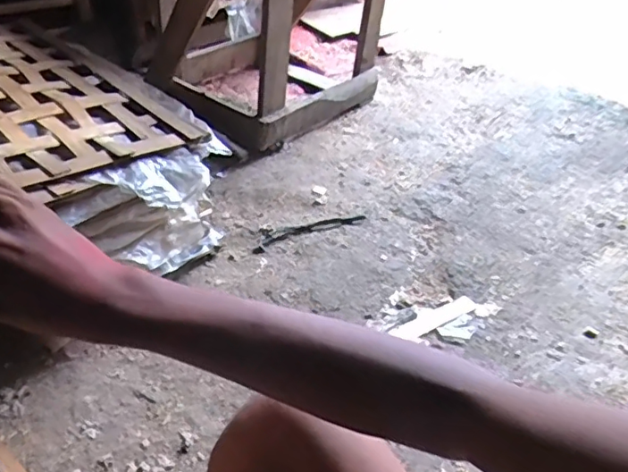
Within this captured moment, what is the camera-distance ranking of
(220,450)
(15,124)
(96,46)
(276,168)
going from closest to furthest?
(220,450) < (15,124) < (276,168) < (96,46)

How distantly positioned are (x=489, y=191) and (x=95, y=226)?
2.699ft

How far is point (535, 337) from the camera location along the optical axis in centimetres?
88.6

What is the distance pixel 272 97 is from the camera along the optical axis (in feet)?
4.056

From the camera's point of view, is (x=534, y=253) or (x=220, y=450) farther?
(x=534, y=253)

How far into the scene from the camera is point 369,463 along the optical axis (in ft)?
1.452

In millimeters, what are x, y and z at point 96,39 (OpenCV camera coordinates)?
(-605, -541, 1545)

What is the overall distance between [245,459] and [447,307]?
1.793ft

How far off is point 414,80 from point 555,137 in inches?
18.35

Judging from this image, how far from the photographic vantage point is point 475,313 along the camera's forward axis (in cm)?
91.4

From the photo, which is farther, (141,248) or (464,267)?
(464,267)

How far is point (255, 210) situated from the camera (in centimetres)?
114.8

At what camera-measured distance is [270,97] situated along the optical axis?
123.8 centimetres

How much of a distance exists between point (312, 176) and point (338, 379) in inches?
36.24

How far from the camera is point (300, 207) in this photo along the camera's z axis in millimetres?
1157

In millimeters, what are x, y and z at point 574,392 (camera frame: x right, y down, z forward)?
(374, 227, 812)

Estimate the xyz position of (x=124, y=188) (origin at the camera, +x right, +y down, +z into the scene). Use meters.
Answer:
(-0.248, -0.062, 0.717)

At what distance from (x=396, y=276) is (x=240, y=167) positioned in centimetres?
48.9

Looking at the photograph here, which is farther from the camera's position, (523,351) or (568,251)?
(568,251)

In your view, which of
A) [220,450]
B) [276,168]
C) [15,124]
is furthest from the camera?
[276,168]

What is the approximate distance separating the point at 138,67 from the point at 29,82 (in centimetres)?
81.9

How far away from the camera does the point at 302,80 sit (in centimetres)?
170.1

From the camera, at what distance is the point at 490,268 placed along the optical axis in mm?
1014
